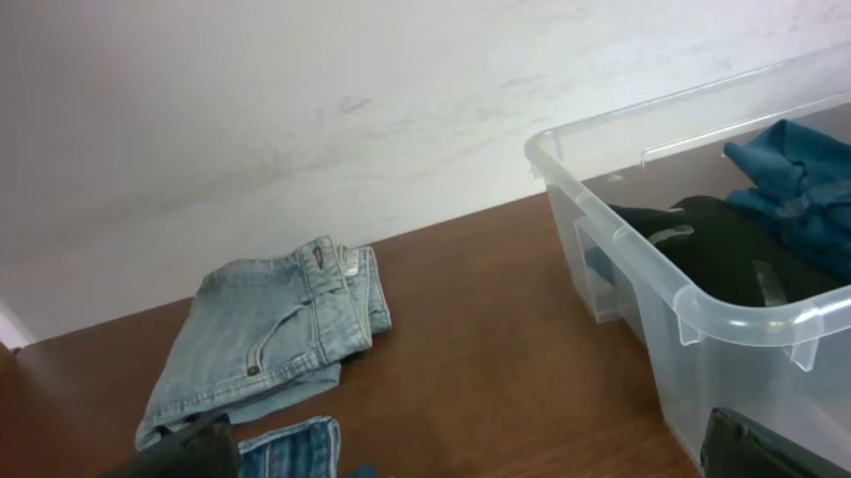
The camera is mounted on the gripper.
Using clock directions with 12 straight ahead, is the black garment at (724, 251) nearer 3 o'clock or 9 o'clock for someone in front of the camera facing it?
Answer: 9 o'clock
If you guide a person sharing the camera's view toward the jeans at (290, 310) by clock directions, with 12 straight ahead, is it closer to 9 o'clock or 3 o'clock?
Answer: 9 o'clock
If you faced the camera, which of your ears, left or right, would be nearer to the teal garment at (838, 199)?
Answer: Left
